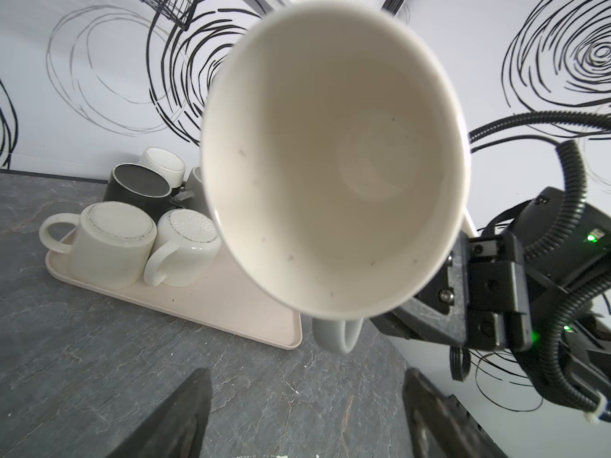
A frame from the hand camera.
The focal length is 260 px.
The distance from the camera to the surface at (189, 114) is 55.8 cm.
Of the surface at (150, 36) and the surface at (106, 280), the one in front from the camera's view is the surface at (106, 280).
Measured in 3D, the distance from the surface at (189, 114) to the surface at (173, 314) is 40.1 cm.
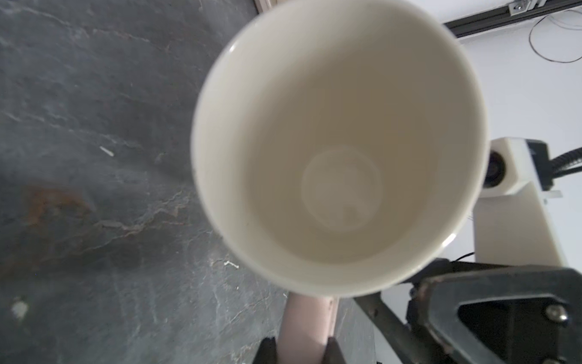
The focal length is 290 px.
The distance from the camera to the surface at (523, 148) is 16.2 cm.
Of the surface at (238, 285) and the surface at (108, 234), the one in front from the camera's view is the surface at (108, 234).
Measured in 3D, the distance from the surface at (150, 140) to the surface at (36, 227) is 5.4 cm.
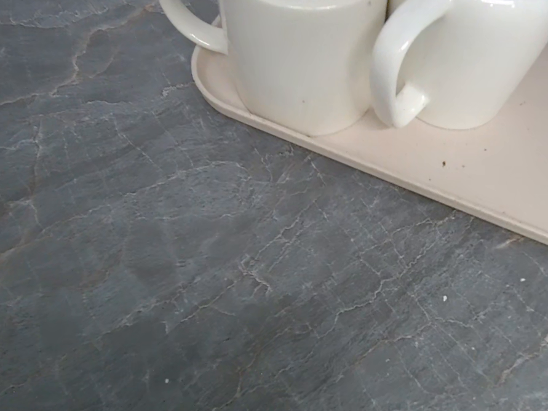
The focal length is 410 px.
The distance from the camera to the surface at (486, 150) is 23.6 cm.
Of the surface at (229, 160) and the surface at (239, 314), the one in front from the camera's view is the surface at (239, 314).
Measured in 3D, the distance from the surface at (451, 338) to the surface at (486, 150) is 11.4 cm.
